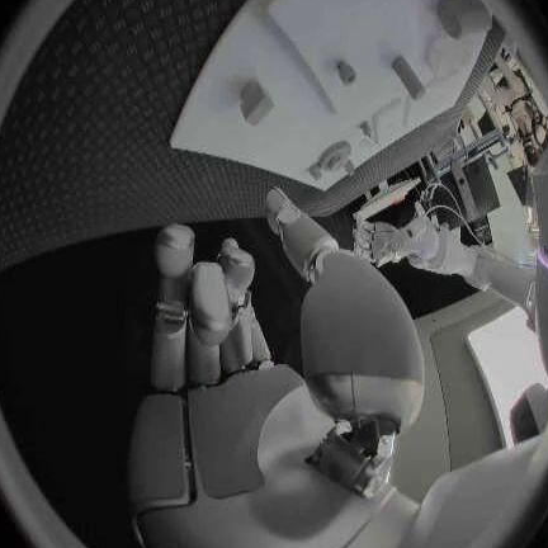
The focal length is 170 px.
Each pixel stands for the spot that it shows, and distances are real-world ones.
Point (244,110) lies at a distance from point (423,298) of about 319cm.
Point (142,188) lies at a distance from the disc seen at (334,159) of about 27cm.
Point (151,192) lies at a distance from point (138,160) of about 4cm.
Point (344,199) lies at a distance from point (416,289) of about 259cm.
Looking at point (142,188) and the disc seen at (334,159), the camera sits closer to point (142,188).
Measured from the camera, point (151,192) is 15cm away.
